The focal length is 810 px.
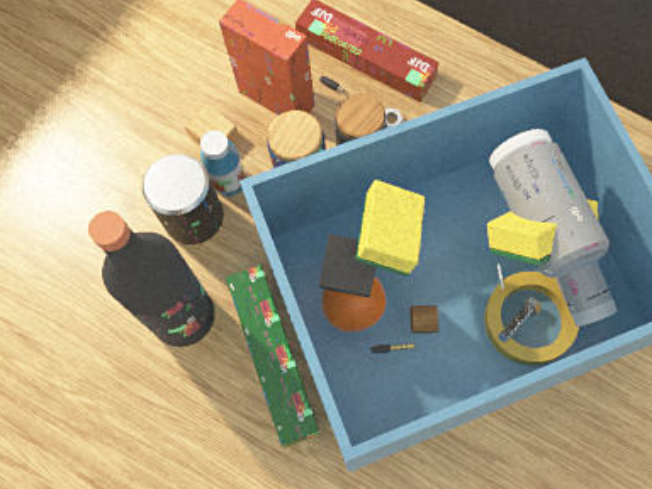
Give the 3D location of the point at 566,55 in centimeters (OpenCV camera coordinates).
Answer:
(40.4, -31.8, 133.0)

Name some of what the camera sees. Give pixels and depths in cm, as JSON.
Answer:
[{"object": "box", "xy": [272, 357], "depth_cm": 91.2}, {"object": "block", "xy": [423, 320], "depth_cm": 93.7}, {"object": "sponge", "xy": [391, 228], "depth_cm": 82.0}]

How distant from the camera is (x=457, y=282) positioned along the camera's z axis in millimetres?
965

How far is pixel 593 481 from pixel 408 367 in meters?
0.241

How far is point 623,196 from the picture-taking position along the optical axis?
0.877 m

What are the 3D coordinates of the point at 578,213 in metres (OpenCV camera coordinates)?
(0.254, -0.031, 0.799)

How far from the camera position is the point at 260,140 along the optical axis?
104.1 centimetres

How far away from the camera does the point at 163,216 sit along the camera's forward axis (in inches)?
35.80

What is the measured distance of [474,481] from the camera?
894 mm

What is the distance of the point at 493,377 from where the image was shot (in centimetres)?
92.7

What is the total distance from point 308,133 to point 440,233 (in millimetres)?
210

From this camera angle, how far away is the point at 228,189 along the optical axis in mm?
996

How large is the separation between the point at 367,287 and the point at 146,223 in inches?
12.67

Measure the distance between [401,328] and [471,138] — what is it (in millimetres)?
238

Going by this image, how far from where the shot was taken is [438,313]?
3.131 ft
